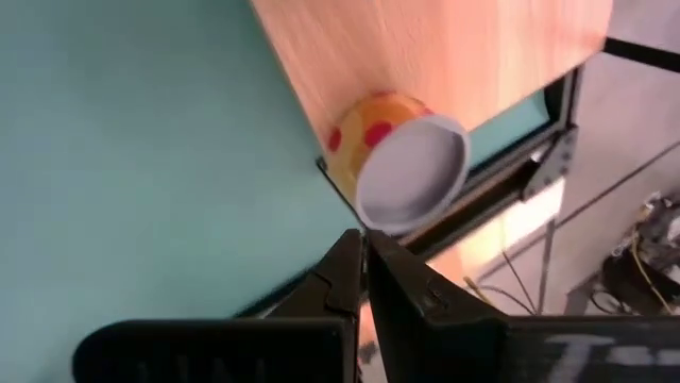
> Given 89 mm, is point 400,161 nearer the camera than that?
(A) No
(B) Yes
A
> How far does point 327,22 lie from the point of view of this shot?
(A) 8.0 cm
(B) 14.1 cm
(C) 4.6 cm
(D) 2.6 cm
B
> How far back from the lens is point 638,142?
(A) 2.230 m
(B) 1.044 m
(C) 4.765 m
A
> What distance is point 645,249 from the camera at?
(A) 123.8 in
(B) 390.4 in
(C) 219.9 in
A
